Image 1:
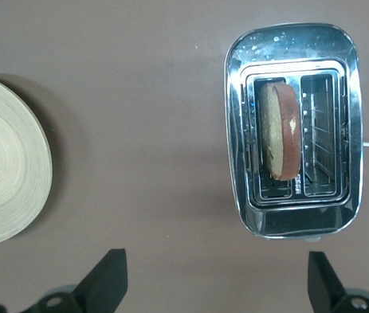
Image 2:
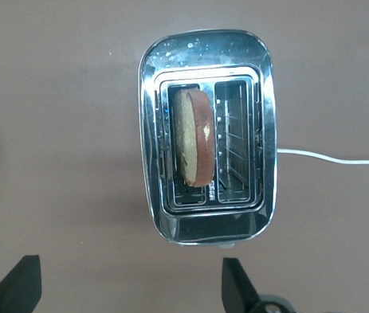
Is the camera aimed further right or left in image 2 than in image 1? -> Right
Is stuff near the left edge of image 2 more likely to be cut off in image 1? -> No
